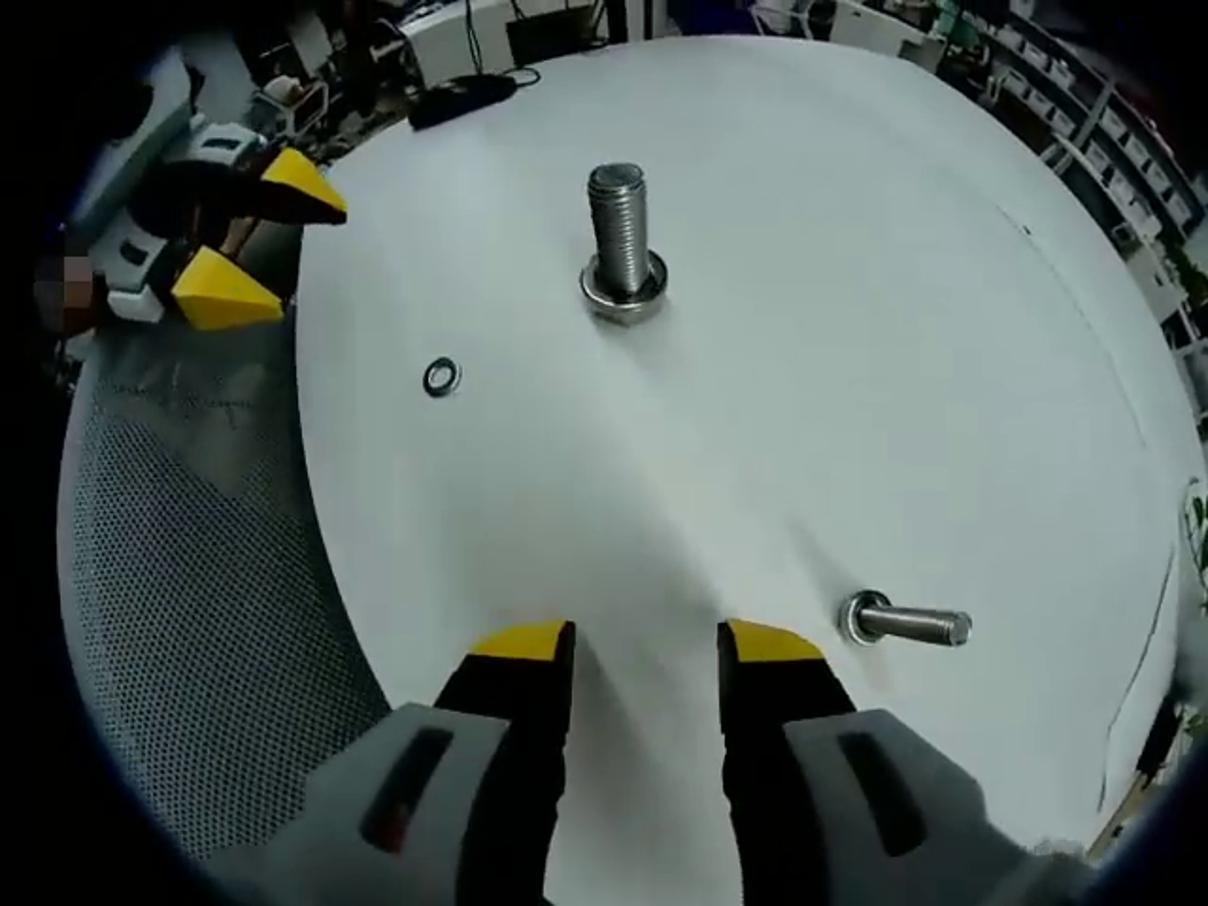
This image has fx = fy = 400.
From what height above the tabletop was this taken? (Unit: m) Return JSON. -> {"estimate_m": 0.145}
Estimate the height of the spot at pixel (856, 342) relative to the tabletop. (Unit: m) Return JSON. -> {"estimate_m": 0.000}
